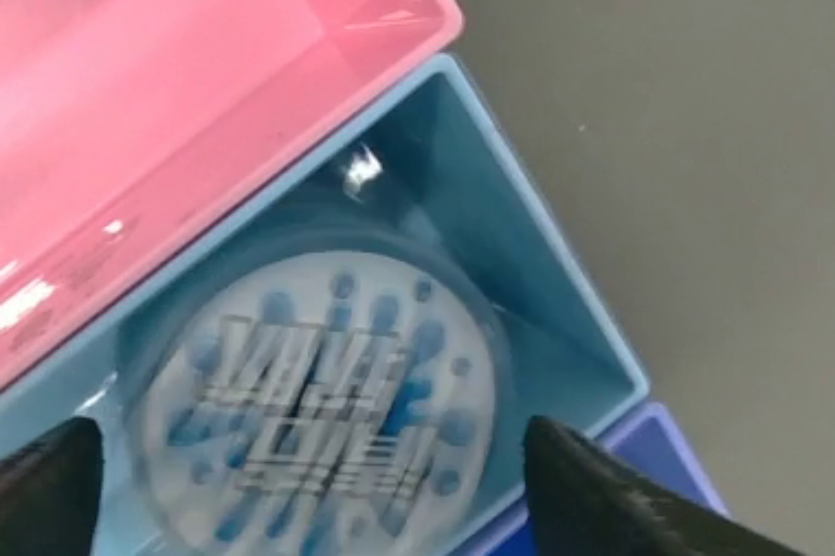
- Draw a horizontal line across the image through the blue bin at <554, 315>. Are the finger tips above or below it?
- below
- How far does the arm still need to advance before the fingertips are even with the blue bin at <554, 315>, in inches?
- 1.0 in
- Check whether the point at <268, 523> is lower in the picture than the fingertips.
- yes
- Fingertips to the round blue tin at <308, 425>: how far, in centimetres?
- 1.2 cm
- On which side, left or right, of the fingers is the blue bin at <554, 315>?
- right
